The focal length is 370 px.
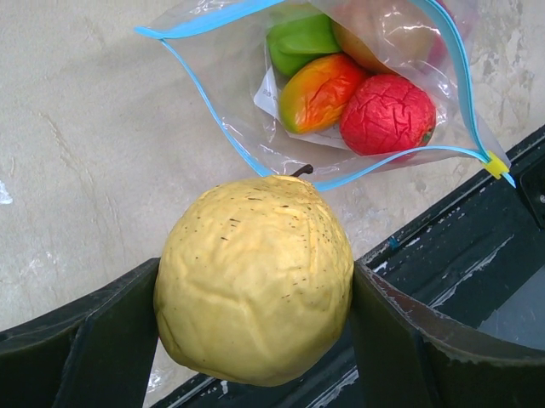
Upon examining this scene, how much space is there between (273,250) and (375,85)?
0.204 metres

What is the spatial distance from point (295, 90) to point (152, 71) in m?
0.113

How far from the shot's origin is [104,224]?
0.263 metres

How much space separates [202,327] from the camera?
0.108m

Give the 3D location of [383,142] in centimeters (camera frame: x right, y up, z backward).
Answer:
(8.2, 4.5, -27.0)

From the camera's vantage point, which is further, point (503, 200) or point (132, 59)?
point (503, 200)

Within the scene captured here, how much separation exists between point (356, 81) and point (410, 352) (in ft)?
0.814

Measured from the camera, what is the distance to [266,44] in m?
0.296

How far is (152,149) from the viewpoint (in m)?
0.280

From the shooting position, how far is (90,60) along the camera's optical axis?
0.894 ft

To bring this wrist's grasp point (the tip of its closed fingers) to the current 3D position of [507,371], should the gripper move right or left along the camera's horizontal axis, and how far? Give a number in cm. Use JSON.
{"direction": "right", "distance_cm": 3.6}

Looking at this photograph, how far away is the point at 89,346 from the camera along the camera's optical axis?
83 millimetres

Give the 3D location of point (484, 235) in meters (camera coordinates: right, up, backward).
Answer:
(0.224, -0.034, -0.385)

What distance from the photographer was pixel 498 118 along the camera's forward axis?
423 millimetres

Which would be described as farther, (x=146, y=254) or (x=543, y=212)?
(x=543, y=212)

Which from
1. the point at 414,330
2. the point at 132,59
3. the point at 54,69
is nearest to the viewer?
the point at 414,330

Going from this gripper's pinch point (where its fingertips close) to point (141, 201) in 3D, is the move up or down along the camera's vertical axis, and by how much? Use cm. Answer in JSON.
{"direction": "up", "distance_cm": 2.7}

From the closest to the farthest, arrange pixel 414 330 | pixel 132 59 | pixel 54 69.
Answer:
1. pixel 414 330
2. pixel 54 69
3. pixel 132 59

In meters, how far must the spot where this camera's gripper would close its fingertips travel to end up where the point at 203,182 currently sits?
0.157

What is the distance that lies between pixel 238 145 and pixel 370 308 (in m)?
0.211

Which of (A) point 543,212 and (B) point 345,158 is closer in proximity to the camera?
(B) point 345,158

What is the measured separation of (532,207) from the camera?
1.337 ft

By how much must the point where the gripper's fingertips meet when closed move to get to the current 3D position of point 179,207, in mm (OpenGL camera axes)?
(-66, 22, -134)

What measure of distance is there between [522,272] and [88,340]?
44.5cm

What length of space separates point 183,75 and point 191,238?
0.710 ft

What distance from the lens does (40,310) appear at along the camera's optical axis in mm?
243

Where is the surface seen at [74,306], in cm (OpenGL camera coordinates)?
(-5.0, -2.6, -9.3)
